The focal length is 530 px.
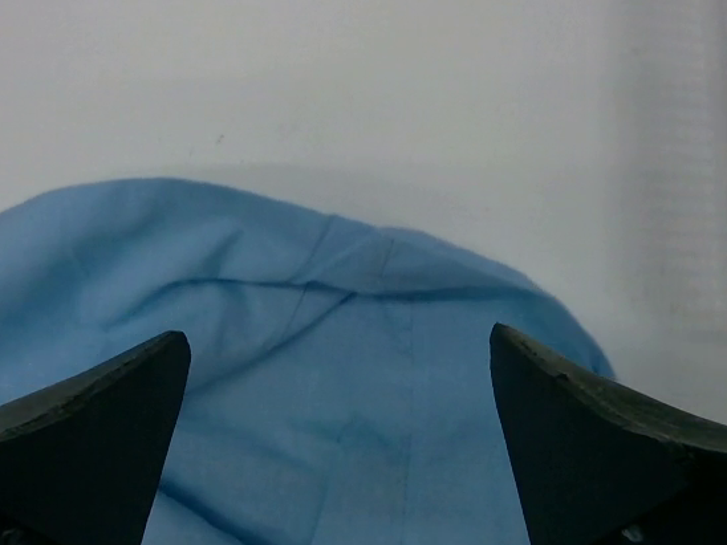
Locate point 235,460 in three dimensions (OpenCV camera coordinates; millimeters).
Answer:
(-62, 92, 253)

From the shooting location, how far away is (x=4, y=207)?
0.297 meters

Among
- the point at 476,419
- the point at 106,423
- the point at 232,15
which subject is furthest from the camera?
the point at 232,15

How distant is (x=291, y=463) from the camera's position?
25.4cm

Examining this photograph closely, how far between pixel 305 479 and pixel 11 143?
10.18 inches

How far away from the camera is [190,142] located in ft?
0.988

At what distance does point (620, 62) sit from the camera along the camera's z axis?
30.2cm

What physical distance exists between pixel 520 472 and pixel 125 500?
0.088 metres

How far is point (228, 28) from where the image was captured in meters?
0.315

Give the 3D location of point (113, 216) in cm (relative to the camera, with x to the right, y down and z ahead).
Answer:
(-12.9, -2.9, 26.7)

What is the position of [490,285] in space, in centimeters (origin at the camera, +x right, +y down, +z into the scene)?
(6.6, 0.7, 27.5)

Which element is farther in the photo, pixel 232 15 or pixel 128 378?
pixel 232 15

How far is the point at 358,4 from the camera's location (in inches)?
12.42

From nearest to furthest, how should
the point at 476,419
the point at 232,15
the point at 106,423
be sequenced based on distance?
the point at 106,423, the point at 476,419, the point at 232,15

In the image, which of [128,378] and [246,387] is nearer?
[128,378]

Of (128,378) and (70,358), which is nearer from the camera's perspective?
(128,378)

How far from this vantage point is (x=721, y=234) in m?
0.279

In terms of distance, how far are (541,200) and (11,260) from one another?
0.921 ft

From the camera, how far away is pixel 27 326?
0.880 ft

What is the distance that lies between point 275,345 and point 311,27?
0.191 m

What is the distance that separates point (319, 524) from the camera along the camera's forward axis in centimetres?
24.8

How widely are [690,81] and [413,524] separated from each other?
0.284m

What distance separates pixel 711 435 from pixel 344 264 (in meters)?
0.207
